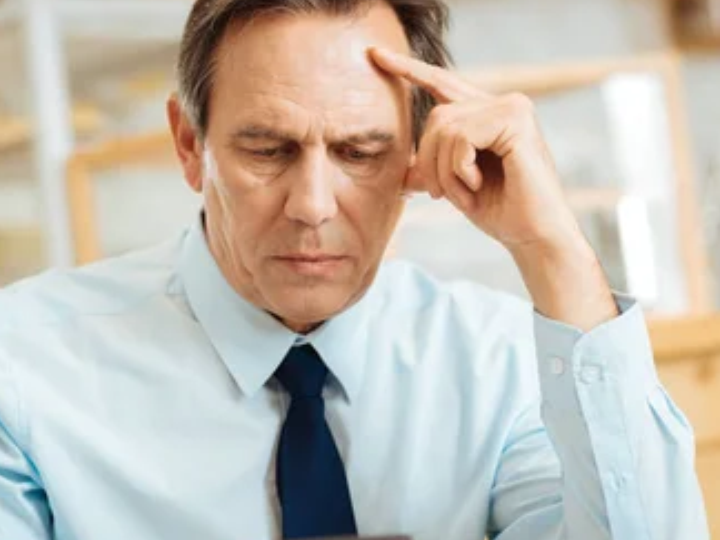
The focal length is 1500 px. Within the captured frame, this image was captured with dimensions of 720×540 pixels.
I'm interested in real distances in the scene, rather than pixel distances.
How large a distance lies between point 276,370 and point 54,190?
176cm

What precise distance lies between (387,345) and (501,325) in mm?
122

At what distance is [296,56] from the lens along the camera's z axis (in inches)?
49.6

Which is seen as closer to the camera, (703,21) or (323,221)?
(323,221)

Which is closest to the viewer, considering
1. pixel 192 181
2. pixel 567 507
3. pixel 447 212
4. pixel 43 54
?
pixel 567 507

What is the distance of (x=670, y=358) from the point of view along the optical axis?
2122mm

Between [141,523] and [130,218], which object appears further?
[130,218]

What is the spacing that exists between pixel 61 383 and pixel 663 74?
159 centimetres

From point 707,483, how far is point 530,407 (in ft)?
2.36

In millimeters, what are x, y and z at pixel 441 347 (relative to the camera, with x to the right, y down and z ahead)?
(77, 74, 1425)

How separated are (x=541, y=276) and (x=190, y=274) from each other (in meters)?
0.36

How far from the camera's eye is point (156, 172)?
2706 mm

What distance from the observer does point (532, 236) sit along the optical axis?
1.20 m

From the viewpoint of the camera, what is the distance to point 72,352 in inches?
52.8

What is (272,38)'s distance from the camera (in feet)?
4.18

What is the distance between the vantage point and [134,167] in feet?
8.81

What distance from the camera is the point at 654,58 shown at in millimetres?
2615

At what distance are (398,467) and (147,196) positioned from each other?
154 cm

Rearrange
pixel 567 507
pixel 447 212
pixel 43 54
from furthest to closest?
pixel 43 54
pixel 447 212
pixel 567 507

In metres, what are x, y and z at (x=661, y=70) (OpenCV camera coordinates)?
(0.53, -0.35, 2.61)

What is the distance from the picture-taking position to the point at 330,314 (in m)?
1.30

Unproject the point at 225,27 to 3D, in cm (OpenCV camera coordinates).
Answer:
(-12, -21, 130)

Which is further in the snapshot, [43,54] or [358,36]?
[43,54]
